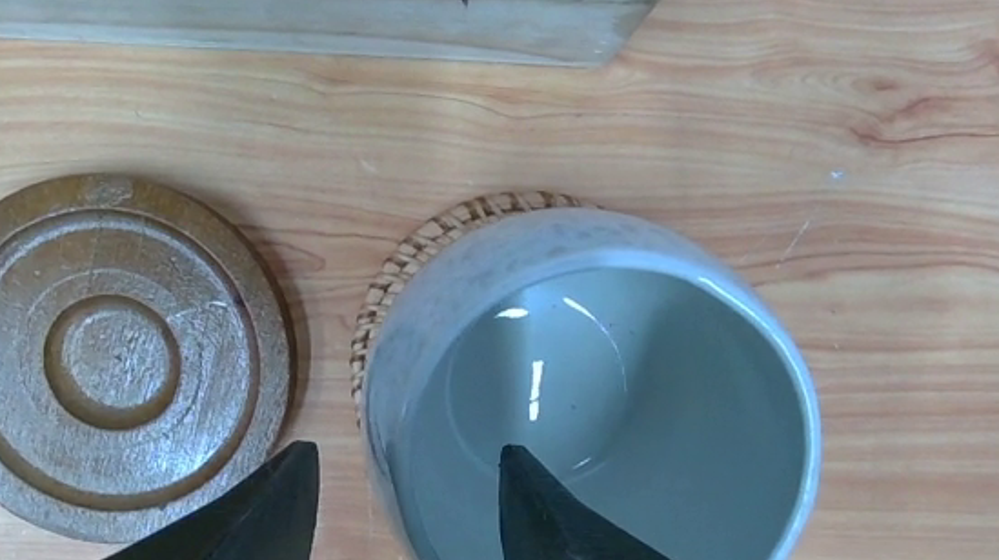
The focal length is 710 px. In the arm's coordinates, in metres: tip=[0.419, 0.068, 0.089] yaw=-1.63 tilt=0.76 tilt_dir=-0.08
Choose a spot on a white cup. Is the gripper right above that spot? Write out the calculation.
White cup: pixel (581, 337)
Spot straight below the gripper: (406, 462)
Gap right in the image ~ 0.050 m
Gap up in the image ~ 0.022 m
Image right, in the arm's axes = (cos(yaw), sin(yaw)) = (cos(-1.63), sin(-1.63)) = (-0.059, -0.998)
Image up, in the arm's axes = (-sin(yaw), cos(yaw)) = (0.998, -0.059)
Move = gap right * image right + gap up * image up = 0.050 * (-0.059, -0.998) + 0.022 * (0.998, -0.059) = (0.019, -0.051) m
Target = tip + move = (0.419, 0.068) + (0.019, -0.051) = (0.438, 0.017) m
Distance to move = sqrt(0.019**2 + (-0.051)**2) = 0.054 m
Lined up (within 0.02 m)? 0.054 >= 0.02, so no
